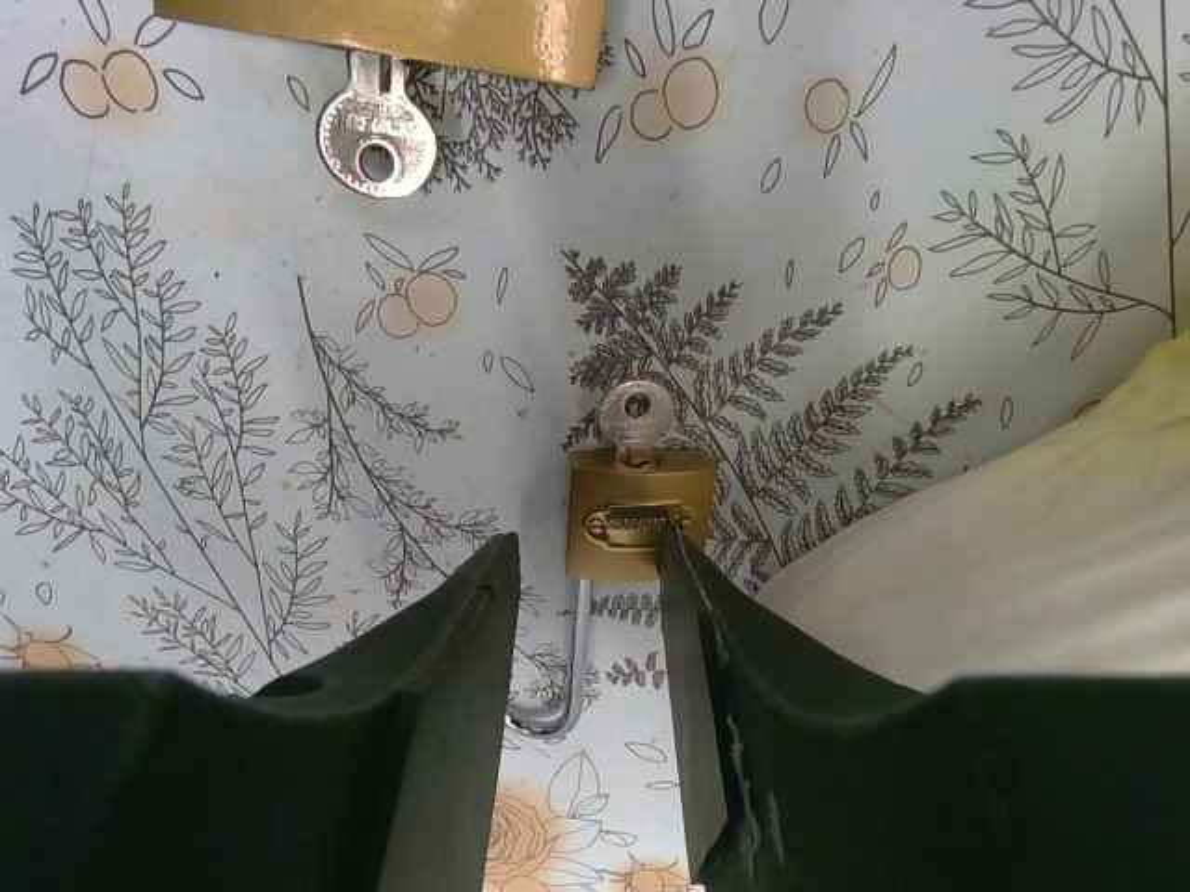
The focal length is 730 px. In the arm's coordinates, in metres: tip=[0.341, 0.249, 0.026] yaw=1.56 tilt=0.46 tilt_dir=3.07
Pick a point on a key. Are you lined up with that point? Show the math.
Key: pixel (378, 147)
Spot straight below the gripper: (588, 540)
Error right in the image ≈ -0.036 m
Error up in the image ≈ 0.076 m
Image right, in the arm's axes = (cos(yaw), sin(yaw)) = (cos(1.56), sin(1.56)) = (0.011, 1.000)
Image up, in the arm's axes = (-sin(yaw), cos(yaw)) = (-1.000, 0.011)
Move = error right × image right + error up × image up = -0.036 × (0.011, 1.000) + 0.076 × (-1.000, 0.011) = (-0.076, -0.035) m
Goal = tip + move = (0.341, 0.249) + (-0.076, -0.035) = (0.265, 0.214) m
Length of the move = √((-0.076)² + (-0.035)²) = 0.084 m
Lined up (within 0.02 m)? 0.084 ≥ 0.02, so no
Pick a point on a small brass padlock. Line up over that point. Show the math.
Small brass padlock: pixel (634, 487)
Spot straight below the gripper: (588, 540)
Error right in the image ≈ 0.009 m
Error up in the image ≈ 0.012 m
Image right, in the arm's axes = (cos(yaw), sin(yaw)) = (cos(1.56), sin(1.56)) = (0.011, 1.000)
Image up, in the arm's axes = (-sin(yaw), cos(yaw)) = (-1.000, 0.011)
Move = error right × image right + error up × image up = 0.009 × (0.011, 1.000) + 0.012 × (-1.000, 0.011) = (-0.012, 0.009) m
Goal = tip + move = (0.341, 0.249) + (-0.012, 0.009) = (0.329, 0.258) m
Length of the move = √((-0.012)² + 0.009²) = 0.015 m
Lined up already (within 0.02 m)? 0.015 < 0.02, so yes
